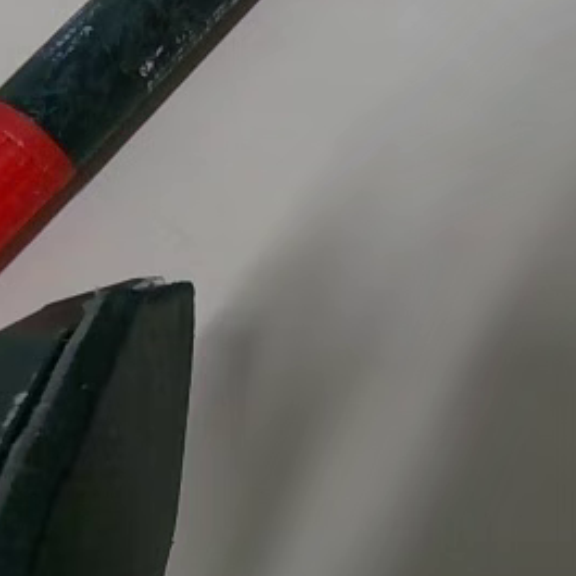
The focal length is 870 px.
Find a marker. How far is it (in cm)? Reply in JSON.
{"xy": [81, 88], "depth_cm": 12.8}
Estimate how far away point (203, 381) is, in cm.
11.7
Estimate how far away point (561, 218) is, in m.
0.131
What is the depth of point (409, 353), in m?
0.120
